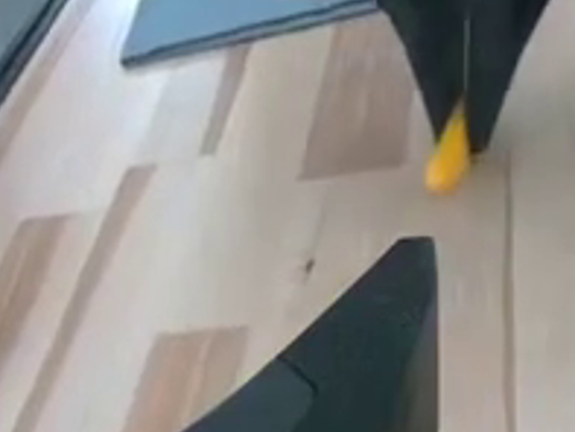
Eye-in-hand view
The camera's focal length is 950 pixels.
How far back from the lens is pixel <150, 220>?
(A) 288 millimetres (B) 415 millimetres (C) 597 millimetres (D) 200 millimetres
B
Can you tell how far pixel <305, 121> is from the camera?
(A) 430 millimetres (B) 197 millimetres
A
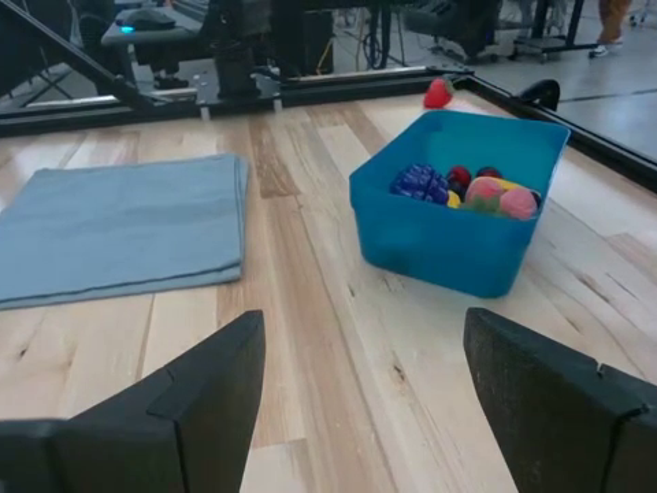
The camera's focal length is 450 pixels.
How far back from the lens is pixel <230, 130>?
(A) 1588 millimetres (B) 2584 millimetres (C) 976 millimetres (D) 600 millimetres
D
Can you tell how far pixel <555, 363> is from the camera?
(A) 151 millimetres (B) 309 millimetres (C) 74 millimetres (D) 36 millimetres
C
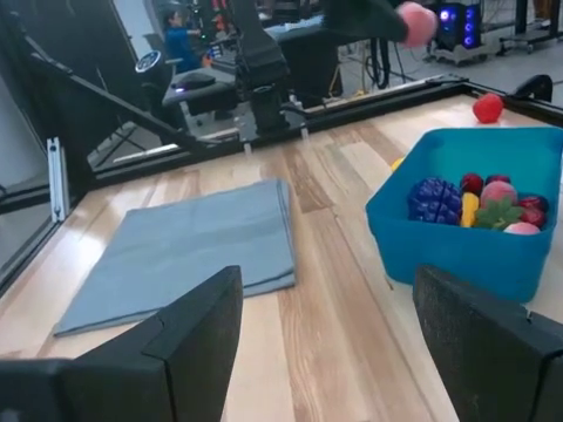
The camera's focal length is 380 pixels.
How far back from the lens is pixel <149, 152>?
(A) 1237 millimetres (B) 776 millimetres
B
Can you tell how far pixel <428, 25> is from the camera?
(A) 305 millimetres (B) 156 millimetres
A
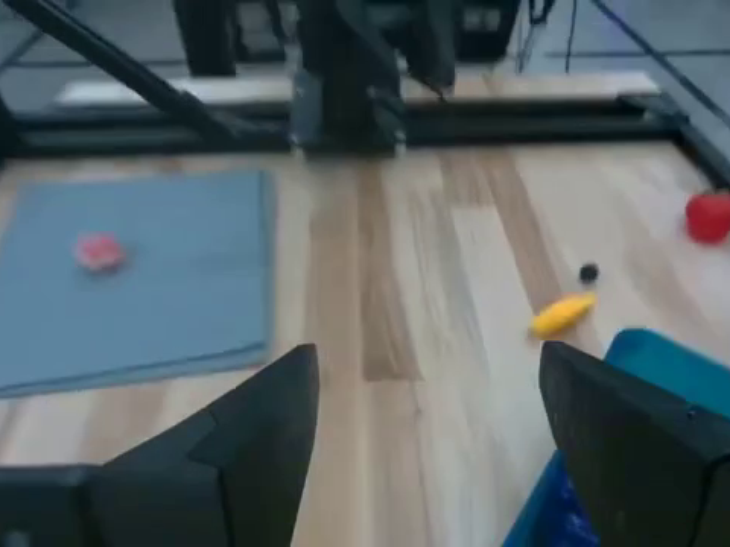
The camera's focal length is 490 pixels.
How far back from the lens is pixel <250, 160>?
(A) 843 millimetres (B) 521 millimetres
B
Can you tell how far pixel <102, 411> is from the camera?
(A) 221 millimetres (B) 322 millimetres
B
